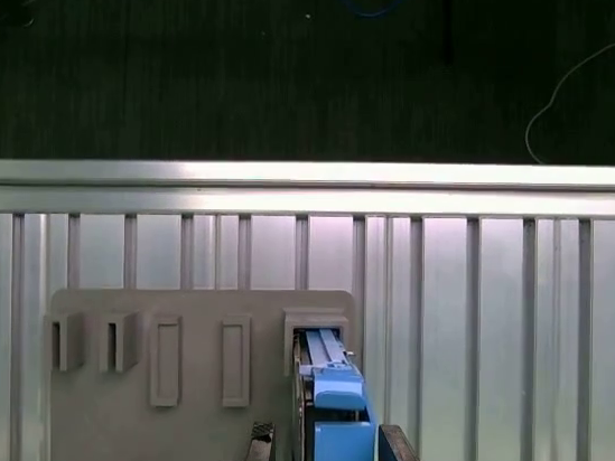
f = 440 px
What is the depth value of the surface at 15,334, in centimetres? 29.9
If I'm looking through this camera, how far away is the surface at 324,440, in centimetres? 14.6
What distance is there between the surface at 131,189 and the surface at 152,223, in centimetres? 2.8
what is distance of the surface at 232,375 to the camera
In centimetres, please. 28.6
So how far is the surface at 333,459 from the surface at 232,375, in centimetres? 15.3
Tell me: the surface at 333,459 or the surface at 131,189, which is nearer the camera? surface at 333,459
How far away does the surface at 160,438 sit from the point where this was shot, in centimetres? 29.1
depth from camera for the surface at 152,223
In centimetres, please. 30.6
